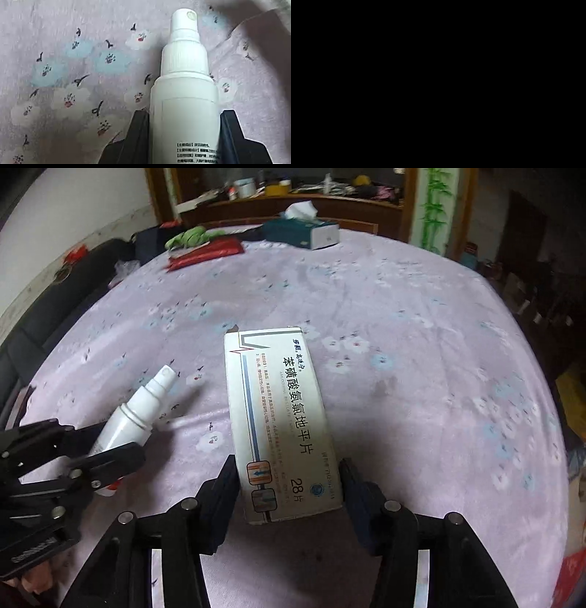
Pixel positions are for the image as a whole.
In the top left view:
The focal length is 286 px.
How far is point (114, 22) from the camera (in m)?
0.192
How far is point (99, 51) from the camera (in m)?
0.174
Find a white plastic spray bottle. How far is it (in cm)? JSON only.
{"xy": [187, 121], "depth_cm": 10.0}
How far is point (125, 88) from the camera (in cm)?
16.0
